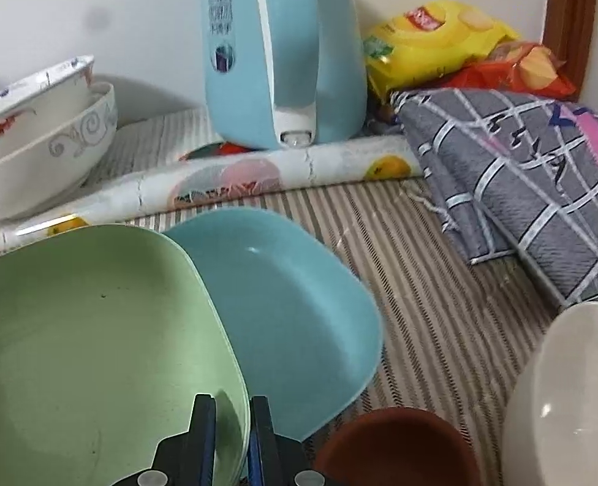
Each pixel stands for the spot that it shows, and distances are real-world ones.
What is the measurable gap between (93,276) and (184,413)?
0.261 feet

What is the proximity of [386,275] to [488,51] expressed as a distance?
270 millimetres

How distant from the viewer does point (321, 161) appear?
26.9 centimetres

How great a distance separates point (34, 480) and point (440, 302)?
231mm

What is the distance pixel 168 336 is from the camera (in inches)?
5.77

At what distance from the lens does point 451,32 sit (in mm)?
314

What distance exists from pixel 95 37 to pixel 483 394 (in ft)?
1.508

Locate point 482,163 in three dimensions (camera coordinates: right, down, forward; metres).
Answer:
(0.115, -0.053, 0.214)

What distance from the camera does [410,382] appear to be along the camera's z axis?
0.583 ft

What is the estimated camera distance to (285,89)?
239 millimetres

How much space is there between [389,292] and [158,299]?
131 millimetres

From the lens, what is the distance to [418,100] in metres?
0.254

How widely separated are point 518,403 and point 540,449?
0.030m

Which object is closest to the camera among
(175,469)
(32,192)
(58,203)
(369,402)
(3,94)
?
(175,469)

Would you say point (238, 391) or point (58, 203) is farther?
point (58, 203)

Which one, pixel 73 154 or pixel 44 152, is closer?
pixel 44 152

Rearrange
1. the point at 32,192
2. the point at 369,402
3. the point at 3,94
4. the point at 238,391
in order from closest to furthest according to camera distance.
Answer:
the point at 238,391 → the point at 369,402 → the point at 32,192 → the point at 3,94

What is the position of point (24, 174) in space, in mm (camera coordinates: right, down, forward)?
(-193, -60, 218)

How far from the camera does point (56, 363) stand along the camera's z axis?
0.453ft

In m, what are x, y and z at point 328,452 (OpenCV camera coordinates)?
(0.014, 0.078, 0.127)

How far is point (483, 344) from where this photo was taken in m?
0.193

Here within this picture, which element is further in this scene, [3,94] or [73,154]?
[3,94]

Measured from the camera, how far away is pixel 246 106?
0.937ft
